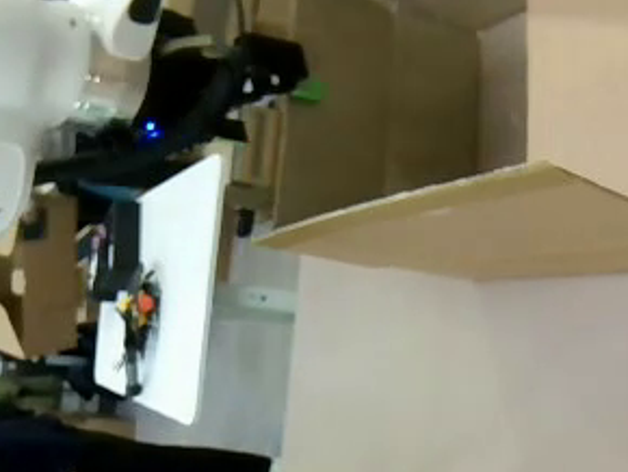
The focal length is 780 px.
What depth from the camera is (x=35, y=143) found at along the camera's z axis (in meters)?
0.490

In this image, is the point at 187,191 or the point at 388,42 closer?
the point at 388,42

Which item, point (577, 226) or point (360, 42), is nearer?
point (577, 226)

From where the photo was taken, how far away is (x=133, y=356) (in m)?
2.058

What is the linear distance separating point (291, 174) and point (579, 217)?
0.274 metres

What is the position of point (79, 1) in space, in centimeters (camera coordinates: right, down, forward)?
(-15.6, -16.4, 50.8)

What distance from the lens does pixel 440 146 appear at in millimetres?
716

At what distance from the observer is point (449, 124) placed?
0.723 meters

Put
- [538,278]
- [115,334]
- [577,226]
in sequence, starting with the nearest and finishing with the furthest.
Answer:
[577,226], [538,278], [115,334]

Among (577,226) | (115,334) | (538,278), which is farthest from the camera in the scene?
(115,334)

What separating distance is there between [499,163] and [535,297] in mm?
136

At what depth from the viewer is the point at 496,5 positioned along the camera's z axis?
0.692 metres

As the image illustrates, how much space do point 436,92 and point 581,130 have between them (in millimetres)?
271

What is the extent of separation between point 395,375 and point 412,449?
0.288 ft

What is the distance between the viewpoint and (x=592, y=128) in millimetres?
455

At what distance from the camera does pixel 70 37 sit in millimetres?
466

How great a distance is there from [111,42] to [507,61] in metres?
0.391

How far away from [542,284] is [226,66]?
12.36 inches

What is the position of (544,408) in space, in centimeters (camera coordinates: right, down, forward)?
(18.9, 13.5, 61.3)

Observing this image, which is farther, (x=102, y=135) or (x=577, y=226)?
(x=102, y=135)

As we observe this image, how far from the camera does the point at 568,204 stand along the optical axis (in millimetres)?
407

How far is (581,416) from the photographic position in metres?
0.573

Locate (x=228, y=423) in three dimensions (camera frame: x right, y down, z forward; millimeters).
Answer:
(-406, 891, 3676)
